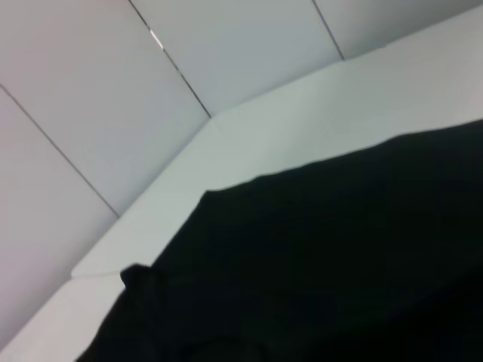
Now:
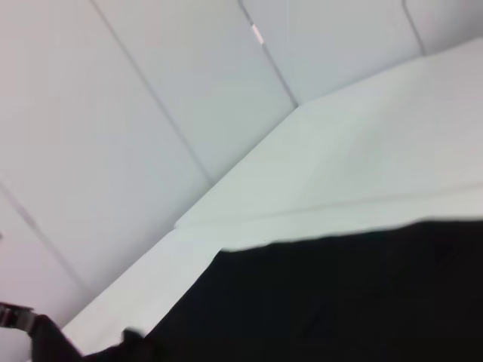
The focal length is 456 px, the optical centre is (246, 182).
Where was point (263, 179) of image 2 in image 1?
[173, 215]
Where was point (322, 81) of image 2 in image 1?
[236, 90]
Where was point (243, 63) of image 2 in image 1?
[144, 73]
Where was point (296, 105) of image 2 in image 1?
[210, 117]
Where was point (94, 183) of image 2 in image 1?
out of view
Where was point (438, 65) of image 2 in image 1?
[359, 73]
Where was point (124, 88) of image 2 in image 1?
out of view
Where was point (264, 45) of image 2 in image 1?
[166, 51]
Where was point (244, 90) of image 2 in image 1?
[148, 105]
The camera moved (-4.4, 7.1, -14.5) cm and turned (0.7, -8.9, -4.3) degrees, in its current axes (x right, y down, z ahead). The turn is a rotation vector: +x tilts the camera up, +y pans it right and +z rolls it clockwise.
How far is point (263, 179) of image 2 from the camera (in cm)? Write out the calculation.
Match in image 1: (173, 215)
Lens distortion: small
With the camera's turn undone = (173, 215) rotated by (-0.7, 8.9, 4.3) degrees = (242, 217)
Disparity in y = 217 - 179 = 38 px
Pixels from centre = 217 - 182 = 35 px
Depth = (focal length · move down - pixels from centre · move ahead) / disparity = (456 · 7.1 - 35 · (-14.5)) / 38 = (3237.6 - (-507.5)) / 38 = 3745.1 / 38 = 98.6 cm
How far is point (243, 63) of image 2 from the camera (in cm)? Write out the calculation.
Match in image 1: (144, 73)
Lens distortion: small
With the camera's turn undone = (144, 73) rotated by (-0.7, 8.9, 4.3) degrees = (225, 77)
Disparity in x = 225 - 243 = -18 px
Pixels from centre = 225 - 246 = -21 px
Depth = (focal length · move right - pixels from centre · move ahead) / disparity = (456 · (-4.4) - (-21) · (-14.5)) / (-18) = (-2006.4 - 304.5) / (-18) = -2310.9 / (-18) = 128.4 cm
